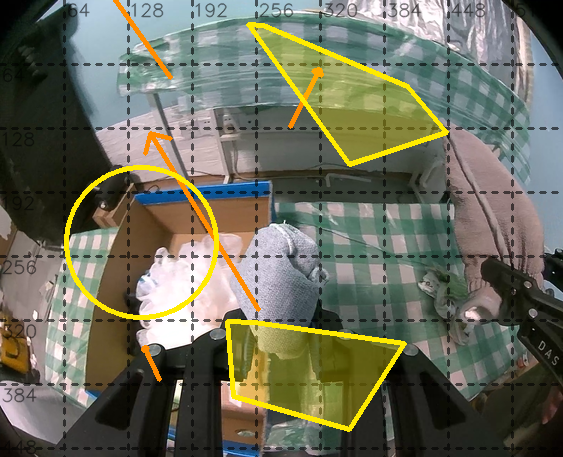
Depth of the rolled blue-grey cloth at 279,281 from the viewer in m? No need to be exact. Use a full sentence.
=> Looking through the camera, the rolled blue-grey cloth at 279,281 is about 0.08 m away.
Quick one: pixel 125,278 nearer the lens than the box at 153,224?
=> Yes.
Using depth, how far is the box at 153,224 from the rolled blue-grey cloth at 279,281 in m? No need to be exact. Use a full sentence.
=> Measured point to point, the box at 153,224 and the rolled blue-grey cloth at 279,281 are 0.33 m apart.
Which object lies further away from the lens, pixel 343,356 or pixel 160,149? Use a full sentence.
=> In terms of distance to the camera, between pixel 343,356 and pixel 160,149 the larger belongs to pixel 160,149.
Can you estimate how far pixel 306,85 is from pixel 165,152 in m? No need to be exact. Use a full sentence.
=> Measured in 3D, the distance from pixel 165,152 to pixel 306,85 is 0.81 m.
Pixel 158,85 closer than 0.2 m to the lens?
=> No.
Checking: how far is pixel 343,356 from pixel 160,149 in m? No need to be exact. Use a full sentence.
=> The segment joining pixel 343,356 and pixel 160,149 has a length of 1.06 m.
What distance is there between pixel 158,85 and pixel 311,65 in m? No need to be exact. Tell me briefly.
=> Straight-line distance, pixel 158,85 to pixel 311,65: 0.28 m.
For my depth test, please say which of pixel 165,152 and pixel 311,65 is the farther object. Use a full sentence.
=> Between pixel 165,152 and pixel 311,65, the one lying at greater depth is pixel 165,152.
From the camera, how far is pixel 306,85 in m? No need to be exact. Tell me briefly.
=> The camera depth at pixel 306,85 is 0.30 m.
